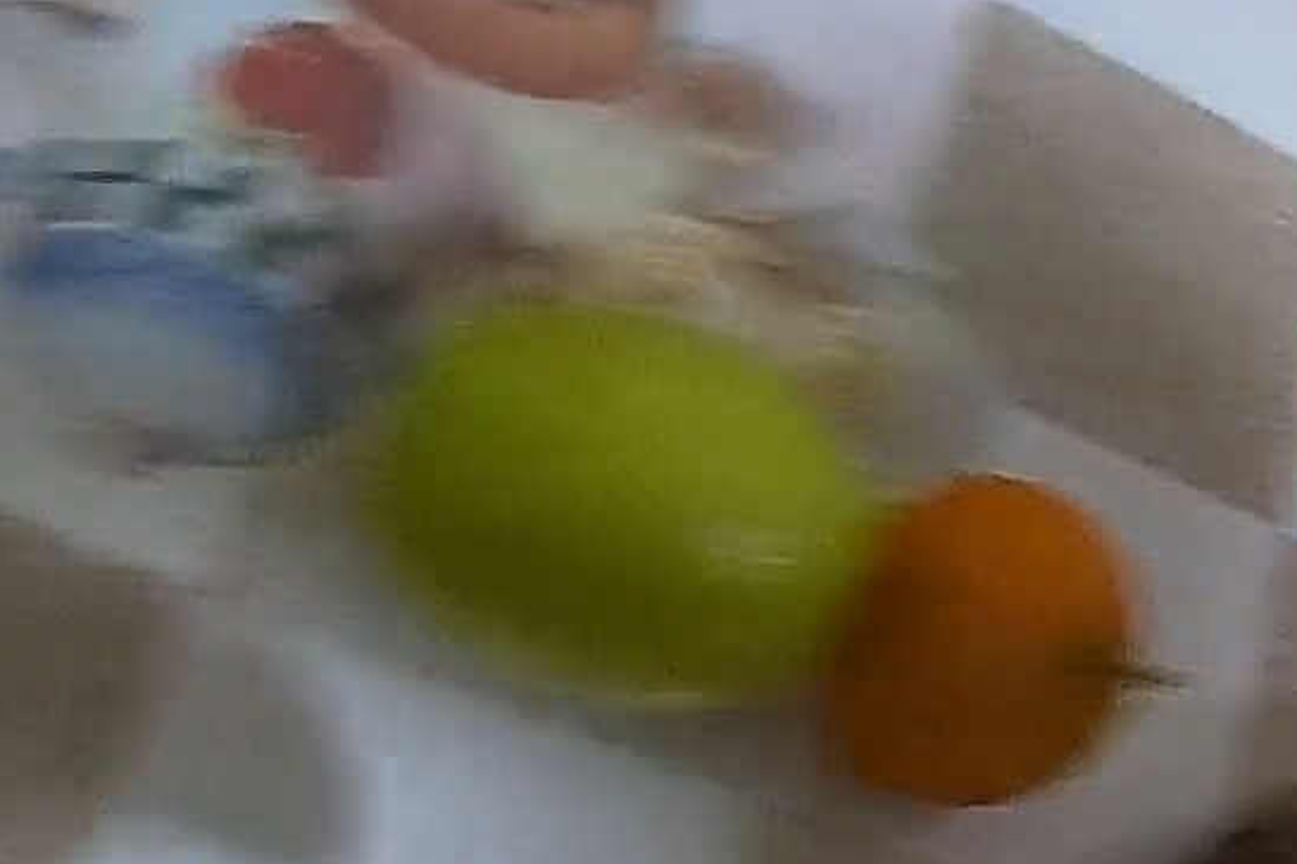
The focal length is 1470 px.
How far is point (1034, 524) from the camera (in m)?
0.151
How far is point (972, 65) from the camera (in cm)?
20.0
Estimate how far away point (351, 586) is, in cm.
15.1
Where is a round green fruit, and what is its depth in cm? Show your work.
Pixel: (610, 496)
Endpoints: (399, 398), (843, 601)
Span in the image = √((843 − 399)² + (601 − 398)²) = 488 px
Physical span ≈ 4.7 cm
Depth = focal length × physical span / span in the image = 1470 × 4.7 / 488 = 14.2 cm
